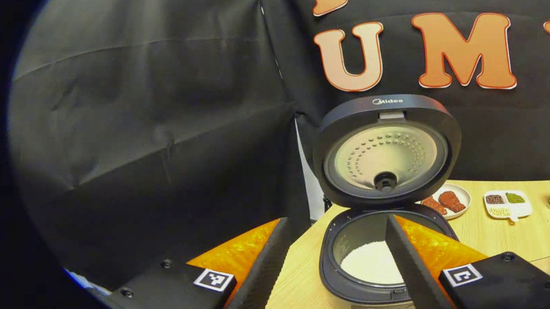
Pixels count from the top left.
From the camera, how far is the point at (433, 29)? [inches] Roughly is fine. 19 in
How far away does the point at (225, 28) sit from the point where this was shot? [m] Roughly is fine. 0.80 m
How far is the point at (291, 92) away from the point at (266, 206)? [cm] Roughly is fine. 67 cm
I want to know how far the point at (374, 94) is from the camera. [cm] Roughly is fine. 75 cm
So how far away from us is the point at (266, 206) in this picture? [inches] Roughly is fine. 44 in
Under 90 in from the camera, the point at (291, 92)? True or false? true
